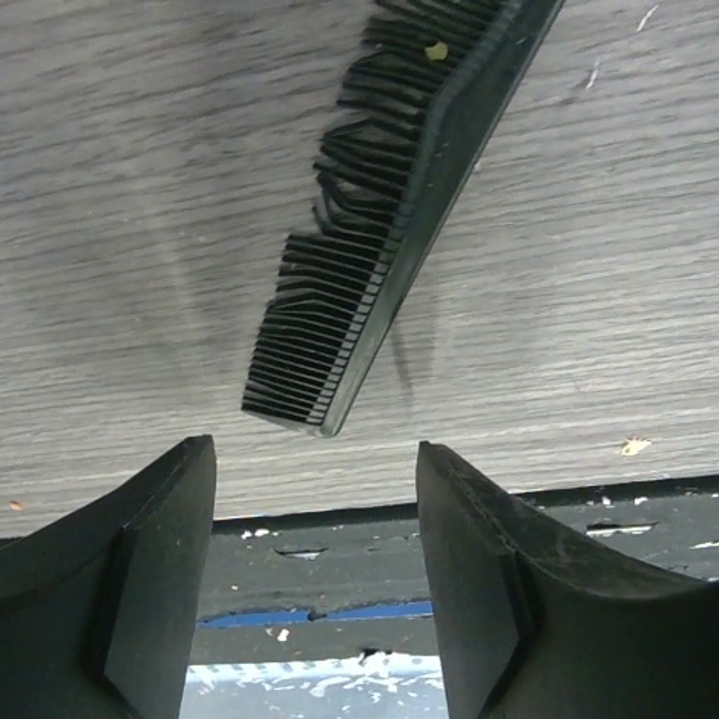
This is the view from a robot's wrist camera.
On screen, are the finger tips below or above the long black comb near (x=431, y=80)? below
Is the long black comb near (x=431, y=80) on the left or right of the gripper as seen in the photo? right
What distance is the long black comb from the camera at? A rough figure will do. 10 cm
